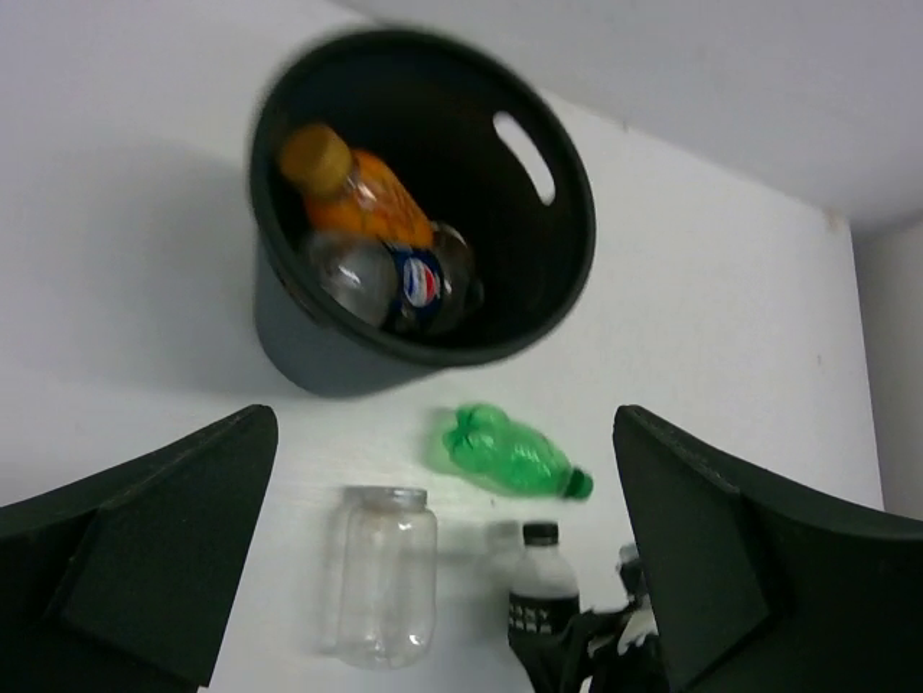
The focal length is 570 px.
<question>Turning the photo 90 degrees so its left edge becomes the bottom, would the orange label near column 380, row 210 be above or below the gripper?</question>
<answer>Below</answer>
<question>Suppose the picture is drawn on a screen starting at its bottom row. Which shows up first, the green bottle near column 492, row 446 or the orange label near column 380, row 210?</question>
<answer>The green bottle</answer>
